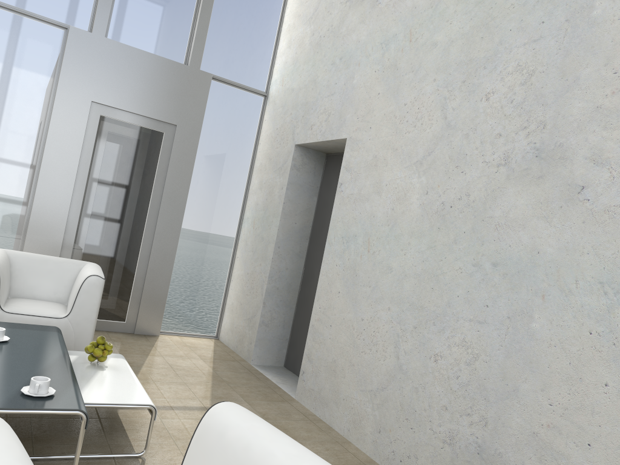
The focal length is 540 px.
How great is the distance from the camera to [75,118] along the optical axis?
4.86 m

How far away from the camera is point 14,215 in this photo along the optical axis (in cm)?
480

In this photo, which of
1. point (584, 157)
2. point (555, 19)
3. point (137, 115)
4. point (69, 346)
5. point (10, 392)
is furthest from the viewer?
point (137, 115)

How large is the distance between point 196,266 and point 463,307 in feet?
11.2

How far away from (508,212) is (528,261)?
292mm

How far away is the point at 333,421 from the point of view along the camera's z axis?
3732mm

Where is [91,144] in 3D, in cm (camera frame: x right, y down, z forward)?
(-202, -81, 496)

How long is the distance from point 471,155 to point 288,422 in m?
2.12

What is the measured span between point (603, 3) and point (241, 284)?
13.1 feet

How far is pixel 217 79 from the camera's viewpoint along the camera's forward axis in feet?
18.3

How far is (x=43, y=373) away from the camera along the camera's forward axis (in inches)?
99.3

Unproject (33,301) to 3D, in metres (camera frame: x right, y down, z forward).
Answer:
(-2.08, 0.52, 4.04)

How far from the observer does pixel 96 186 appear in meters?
5.03

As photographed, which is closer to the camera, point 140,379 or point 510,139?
point 510,139

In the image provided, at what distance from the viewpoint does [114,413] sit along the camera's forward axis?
3.21 meters

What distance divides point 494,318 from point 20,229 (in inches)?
163

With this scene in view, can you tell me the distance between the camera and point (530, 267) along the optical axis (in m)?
2.58

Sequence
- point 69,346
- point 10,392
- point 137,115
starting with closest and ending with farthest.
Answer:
1. point 10,392
2. point 69,346
3. point 137,115

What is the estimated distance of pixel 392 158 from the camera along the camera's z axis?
12.1 ft

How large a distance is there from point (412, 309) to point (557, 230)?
1.03 m

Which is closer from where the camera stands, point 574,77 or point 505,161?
point 574,77

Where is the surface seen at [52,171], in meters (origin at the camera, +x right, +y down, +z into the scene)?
(-2.31, -0.54, 4.81)

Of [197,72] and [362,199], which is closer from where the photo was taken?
[362,199]
